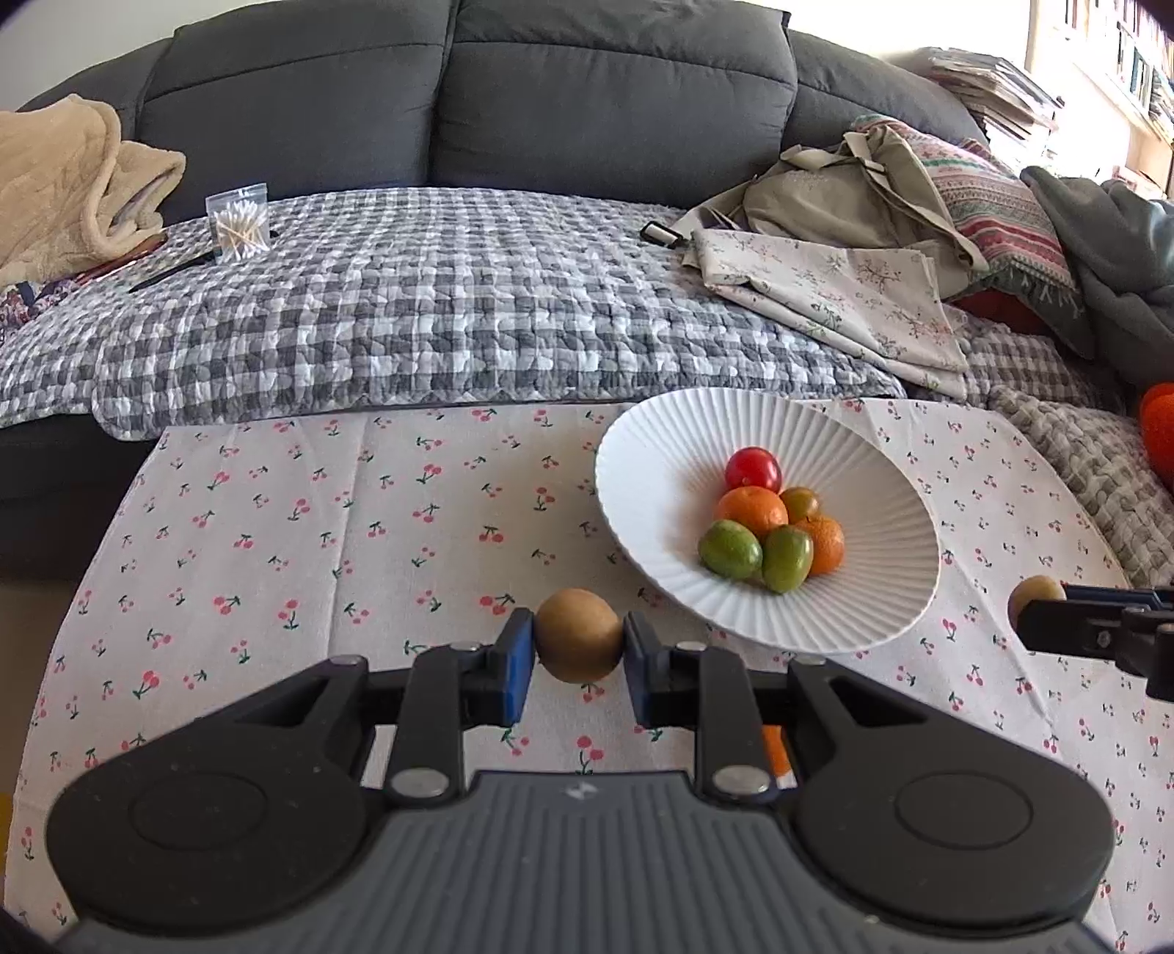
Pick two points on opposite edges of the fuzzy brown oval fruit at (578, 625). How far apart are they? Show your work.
Physical size ≈ 2.6 cm
Endpoints: (578, 588), (578, 684)
Size in the image = 684 − 588 = 96 px
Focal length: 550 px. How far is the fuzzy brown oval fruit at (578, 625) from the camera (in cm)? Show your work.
Distance = focal length × physical size ÷ size in the image = 550 × 2.6 ÷ 96 = 14.9 cm
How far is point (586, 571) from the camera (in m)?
0.296
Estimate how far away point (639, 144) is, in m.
0.711
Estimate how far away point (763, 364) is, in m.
0.428
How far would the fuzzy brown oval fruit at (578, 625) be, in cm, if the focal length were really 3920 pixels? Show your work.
Distance = focal length × physical size ÷ size in the image = 3920 × 2.6 ÷ 96 = 106.2 cm
